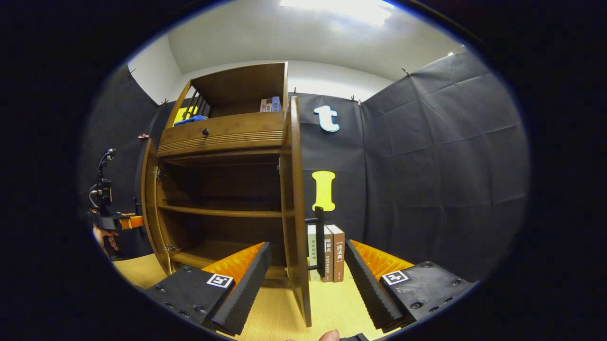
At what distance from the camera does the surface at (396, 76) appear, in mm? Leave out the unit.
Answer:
1756
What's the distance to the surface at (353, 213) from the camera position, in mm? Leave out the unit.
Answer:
1074
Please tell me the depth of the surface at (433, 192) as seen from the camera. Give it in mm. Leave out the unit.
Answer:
583
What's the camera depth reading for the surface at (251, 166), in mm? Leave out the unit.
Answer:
812
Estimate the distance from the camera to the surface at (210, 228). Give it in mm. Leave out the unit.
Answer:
721
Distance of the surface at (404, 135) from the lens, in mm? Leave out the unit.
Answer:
791
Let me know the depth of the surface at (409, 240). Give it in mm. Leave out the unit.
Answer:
673
